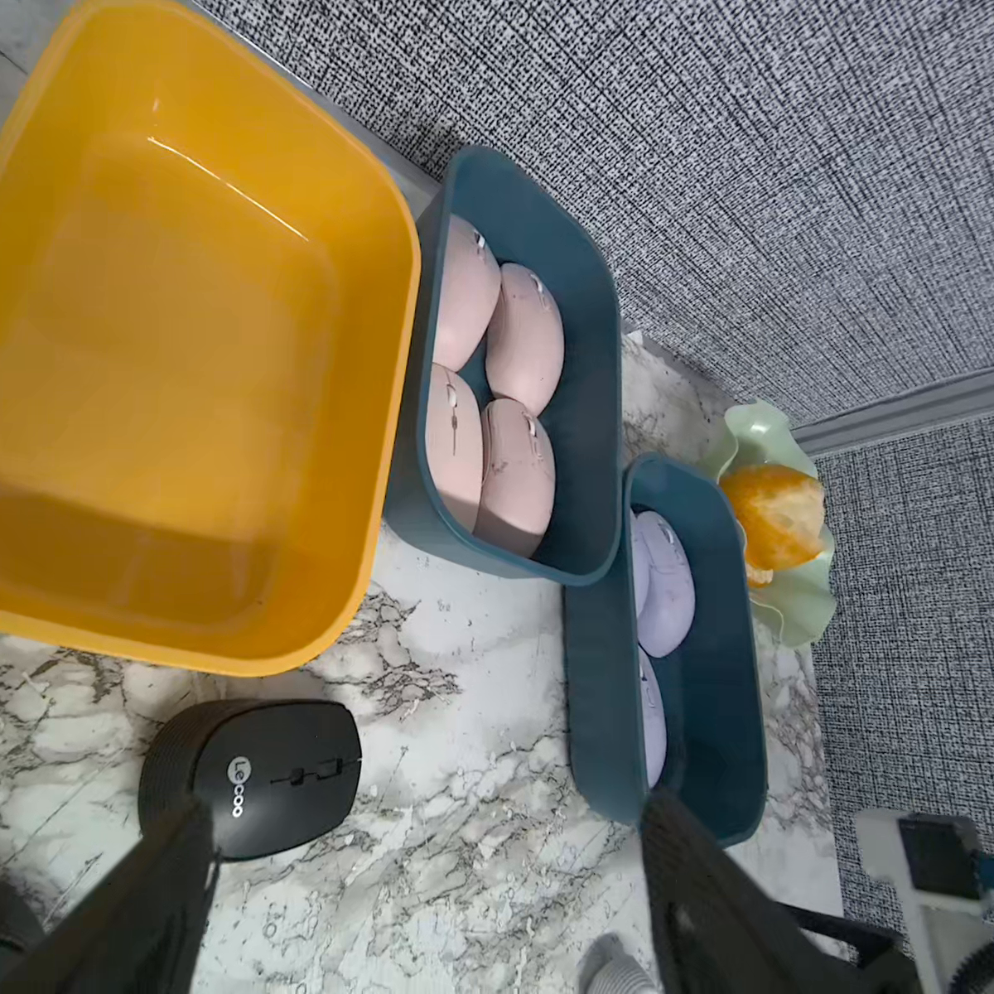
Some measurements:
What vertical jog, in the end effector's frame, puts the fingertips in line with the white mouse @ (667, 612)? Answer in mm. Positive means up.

-161

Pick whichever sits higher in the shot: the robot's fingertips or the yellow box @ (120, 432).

the yellow box @ (120, 432)

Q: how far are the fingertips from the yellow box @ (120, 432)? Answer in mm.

207

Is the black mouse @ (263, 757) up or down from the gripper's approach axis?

down

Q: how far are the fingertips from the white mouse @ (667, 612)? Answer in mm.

364

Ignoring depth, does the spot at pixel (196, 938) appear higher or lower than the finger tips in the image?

lower

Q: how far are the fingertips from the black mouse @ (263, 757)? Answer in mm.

149

